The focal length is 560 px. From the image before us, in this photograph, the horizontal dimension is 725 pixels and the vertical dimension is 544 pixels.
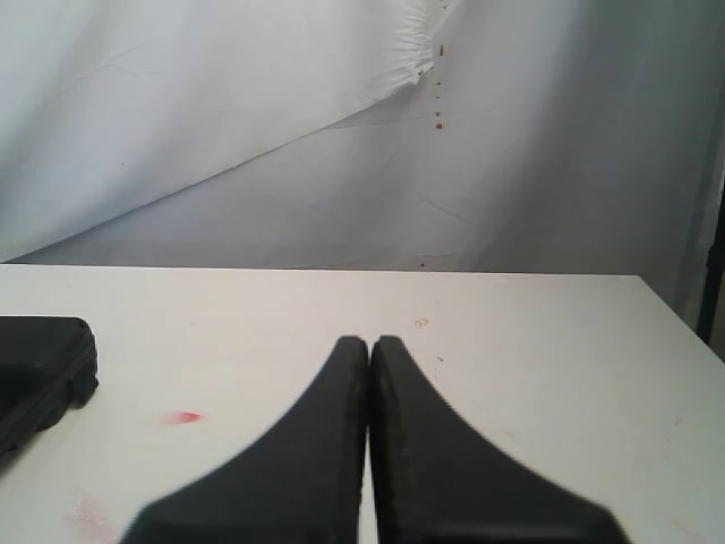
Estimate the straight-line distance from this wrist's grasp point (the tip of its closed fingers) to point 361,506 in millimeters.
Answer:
287

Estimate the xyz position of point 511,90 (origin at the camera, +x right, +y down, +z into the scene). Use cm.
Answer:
(24.2, -25.7, 90.3)

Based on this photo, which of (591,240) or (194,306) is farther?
(591,240)

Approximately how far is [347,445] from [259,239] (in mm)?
943

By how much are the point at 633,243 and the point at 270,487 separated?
1.042m

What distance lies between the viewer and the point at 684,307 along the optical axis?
3.333ft

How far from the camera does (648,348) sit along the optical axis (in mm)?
555

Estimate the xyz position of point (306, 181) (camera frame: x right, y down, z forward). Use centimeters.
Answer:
(-9.4, -11.6, 96.0)

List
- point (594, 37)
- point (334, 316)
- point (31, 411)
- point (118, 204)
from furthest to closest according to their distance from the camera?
point (118, 204), point (594, 37), point (334, 316), point (31, 411)

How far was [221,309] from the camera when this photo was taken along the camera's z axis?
2.042 feet

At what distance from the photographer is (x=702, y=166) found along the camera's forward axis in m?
0.925

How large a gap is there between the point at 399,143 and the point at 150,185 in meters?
0.431

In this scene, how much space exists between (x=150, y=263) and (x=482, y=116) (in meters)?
0.639

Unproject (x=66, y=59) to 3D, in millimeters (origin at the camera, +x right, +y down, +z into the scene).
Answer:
(-463, -298, 885)

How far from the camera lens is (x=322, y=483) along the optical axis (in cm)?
6.2

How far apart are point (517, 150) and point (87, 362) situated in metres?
0.721

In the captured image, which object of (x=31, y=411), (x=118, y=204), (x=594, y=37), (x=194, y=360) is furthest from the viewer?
(x=118, y=204)

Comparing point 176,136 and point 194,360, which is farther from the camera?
point 176,136

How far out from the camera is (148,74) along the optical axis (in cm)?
89.5

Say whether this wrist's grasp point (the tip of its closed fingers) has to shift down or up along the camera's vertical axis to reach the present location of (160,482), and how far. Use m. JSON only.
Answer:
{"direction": "down", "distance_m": 0.129}

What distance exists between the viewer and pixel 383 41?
2.800 feet

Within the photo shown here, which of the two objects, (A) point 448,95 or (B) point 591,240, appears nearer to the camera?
(A) point 448,95

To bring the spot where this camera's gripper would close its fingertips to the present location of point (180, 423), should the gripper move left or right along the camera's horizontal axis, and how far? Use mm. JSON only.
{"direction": "left", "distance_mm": 146}

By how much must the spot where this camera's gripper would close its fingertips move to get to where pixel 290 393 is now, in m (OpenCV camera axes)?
(-0.063, 0.091, 0.364)

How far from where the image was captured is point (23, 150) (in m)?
0.937

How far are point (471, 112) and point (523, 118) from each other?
85 millimetres

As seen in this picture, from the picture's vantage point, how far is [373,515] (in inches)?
14.46
